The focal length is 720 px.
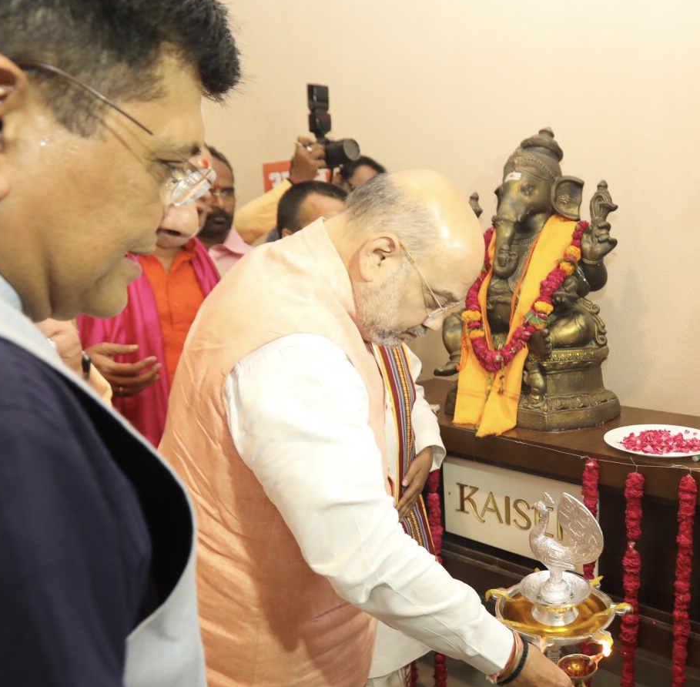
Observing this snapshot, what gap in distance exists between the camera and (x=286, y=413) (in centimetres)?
108

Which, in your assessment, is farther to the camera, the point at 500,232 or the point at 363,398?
the point at 500,232

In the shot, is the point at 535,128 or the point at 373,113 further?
the point at 373,113

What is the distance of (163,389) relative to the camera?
7.24 ft

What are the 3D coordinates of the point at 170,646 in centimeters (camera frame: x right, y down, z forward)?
(-11, 19, 44)

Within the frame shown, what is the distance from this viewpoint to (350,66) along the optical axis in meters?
2.94

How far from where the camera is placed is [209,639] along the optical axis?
4.15ft

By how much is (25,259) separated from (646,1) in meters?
2.12

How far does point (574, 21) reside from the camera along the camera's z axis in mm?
2234

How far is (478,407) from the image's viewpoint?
79.6 inches

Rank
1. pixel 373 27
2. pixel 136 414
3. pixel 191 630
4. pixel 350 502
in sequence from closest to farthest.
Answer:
pixel 191 630 < pixel 350 502 < pixel 136 414 < pixel 373 27

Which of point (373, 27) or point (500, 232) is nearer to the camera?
point (500, 232)

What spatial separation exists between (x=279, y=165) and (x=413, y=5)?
3.02 ft

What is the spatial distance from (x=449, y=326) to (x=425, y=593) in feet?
3.70

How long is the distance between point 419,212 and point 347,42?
1.87 metres

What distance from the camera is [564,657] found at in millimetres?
1275

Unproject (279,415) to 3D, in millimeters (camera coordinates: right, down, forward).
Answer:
(-107, 109, 1080)

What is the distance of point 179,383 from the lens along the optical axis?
1309mm

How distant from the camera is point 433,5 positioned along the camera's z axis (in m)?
2.60

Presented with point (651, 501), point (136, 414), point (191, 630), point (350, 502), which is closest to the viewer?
point (191, 630)

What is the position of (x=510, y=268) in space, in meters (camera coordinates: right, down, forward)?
(0.45, -0.21, 2.01)

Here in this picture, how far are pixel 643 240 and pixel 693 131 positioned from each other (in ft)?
1.05

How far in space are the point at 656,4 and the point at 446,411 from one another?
4.20 ft
